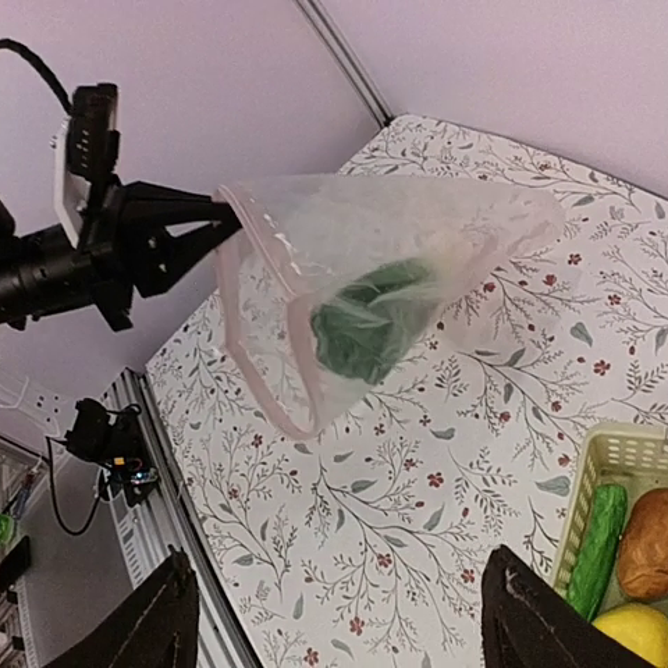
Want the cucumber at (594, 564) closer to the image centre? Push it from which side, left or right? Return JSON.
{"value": "right"}
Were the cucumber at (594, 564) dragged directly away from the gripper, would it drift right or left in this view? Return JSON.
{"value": "right"}
